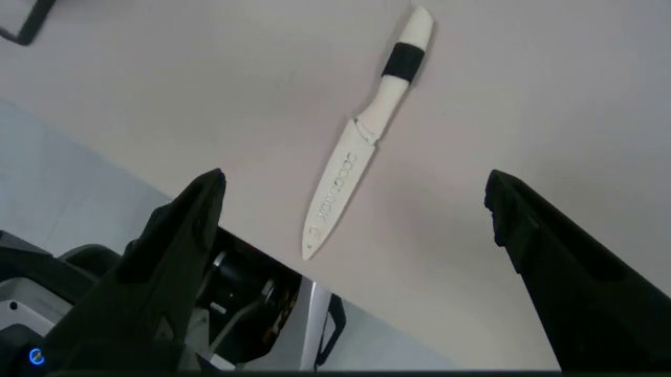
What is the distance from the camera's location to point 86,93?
283 millimetres

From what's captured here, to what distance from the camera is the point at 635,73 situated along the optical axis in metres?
0.23

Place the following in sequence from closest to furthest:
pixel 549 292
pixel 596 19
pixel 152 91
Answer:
pixel 549 292
pixel 596 19
pixel 152 91

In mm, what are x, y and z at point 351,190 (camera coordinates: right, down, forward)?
(13, 0, 252)

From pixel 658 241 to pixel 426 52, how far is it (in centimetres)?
20.5

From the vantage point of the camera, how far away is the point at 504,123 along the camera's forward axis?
0.24 m

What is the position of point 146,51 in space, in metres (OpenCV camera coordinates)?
(-0.152, -0.112, 0.273)

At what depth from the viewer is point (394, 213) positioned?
254 mm

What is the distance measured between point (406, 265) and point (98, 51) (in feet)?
0.99

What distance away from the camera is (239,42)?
26.1 centimetres

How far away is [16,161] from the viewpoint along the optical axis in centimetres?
114.0

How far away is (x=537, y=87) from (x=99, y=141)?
344mm

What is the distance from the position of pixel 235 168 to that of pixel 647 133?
0.959 feet

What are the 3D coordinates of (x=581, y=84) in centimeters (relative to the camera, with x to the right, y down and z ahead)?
(16.9, -7.3, 23.1)

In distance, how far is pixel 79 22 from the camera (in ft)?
0.92

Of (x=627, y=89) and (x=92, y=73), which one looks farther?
(x=92, y=73)

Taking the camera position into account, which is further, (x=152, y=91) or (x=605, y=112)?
(x=152, y=91)

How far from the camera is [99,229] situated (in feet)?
3.74

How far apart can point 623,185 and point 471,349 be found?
0.16 m

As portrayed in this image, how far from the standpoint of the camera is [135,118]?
278mm

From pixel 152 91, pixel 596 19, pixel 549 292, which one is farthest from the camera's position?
pixel 152 91

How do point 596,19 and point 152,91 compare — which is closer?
point 596,19

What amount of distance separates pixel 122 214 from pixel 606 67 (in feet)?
4.10
